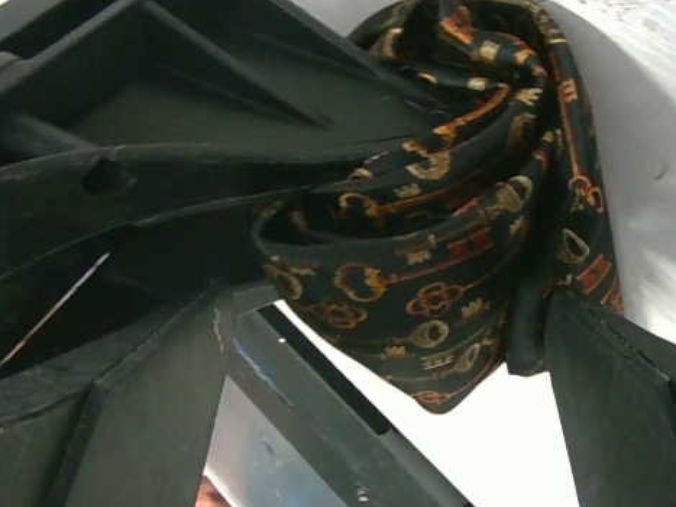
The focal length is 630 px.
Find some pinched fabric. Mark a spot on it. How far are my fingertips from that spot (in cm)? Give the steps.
Where the fingertips would meet: at (386, 295), depth ≈ 14.9 cm
Pinched fabric: at (423, 254), depth ≈ 12.5 cm
Ahead = object depth - fingertip depth = 12.5 - 14.9 = -2.4 cm
Right of the fingertips ≈ 0.8 cm
Down from the fingertips ≈ -1.1 cm
Total distance = √(ahead² + right² + down²) = √((-2.4)² + 0.8² + (-1.1)²) = 2.8 cm
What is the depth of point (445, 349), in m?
0.14
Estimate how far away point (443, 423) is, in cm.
28.7
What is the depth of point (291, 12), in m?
0.15
